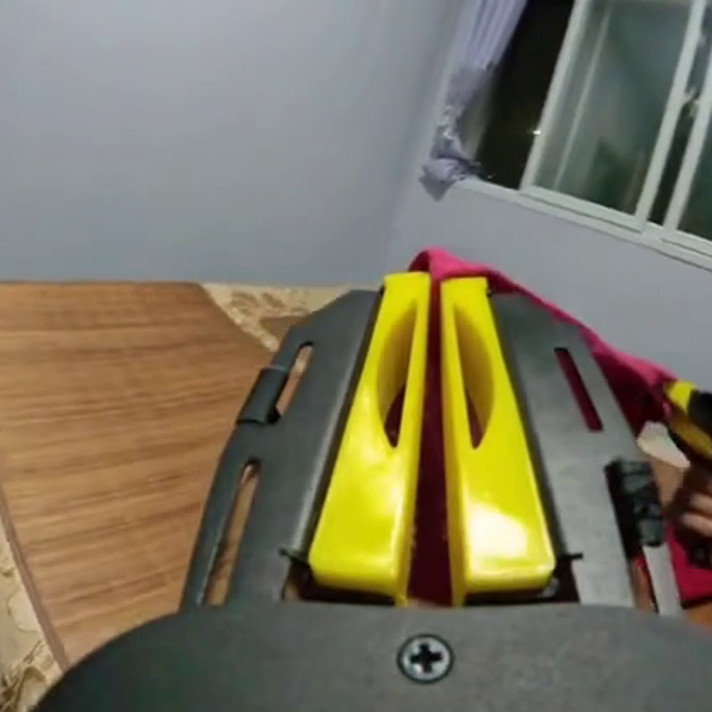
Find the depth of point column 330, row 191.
Point column 330, row 191 is at a depth of 3922 mm.

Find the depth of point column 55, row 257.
Point column 55, row 257 is at a depth of 2757 mm.

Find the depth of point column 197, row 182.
Point column 197, row 182 is at a depth of 3144 mm.

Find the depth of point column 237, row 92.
Point column 237, row 92 is at a depth of 2975 mm.

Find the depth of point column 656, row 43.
Point column 656, row 43 is at a depth of 2831 mm.

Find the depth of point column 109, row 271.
Point column 109, row 271 is at a depth of 3047 mm.

